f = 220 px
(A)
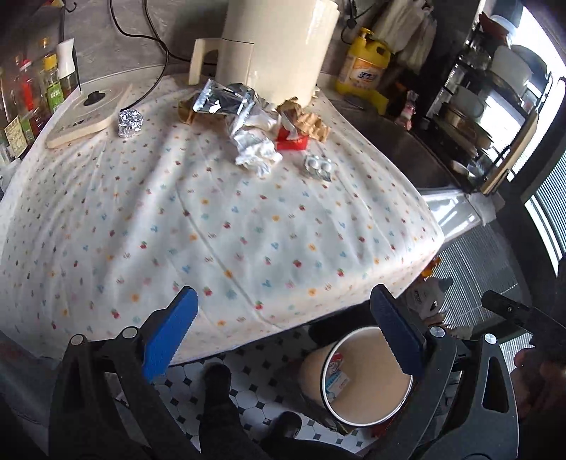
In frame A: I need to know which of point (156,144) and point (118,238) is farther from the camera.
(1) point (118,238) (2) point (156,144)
2
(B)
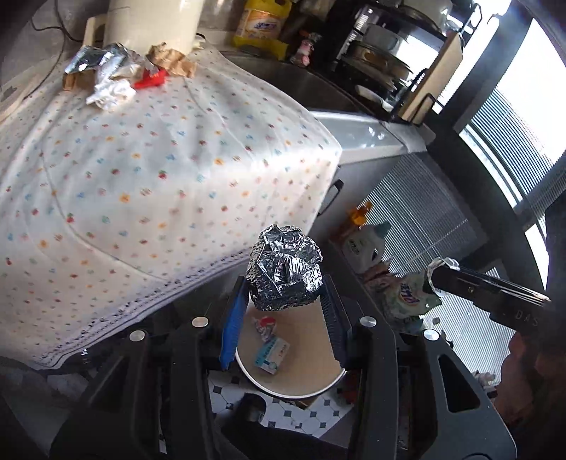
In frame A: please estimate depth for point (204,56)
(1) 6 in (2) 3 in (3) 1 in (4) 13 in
4
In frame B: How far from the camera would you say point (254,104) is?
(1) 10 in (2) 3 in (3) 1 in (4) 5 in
1
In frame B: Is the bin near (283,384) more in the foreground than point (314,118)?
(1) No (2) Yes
1
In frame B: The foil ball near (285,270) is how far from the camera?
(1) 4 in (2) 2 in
1
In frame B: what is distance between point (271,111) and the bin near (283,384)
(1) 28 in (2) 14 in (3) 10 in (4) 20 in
4
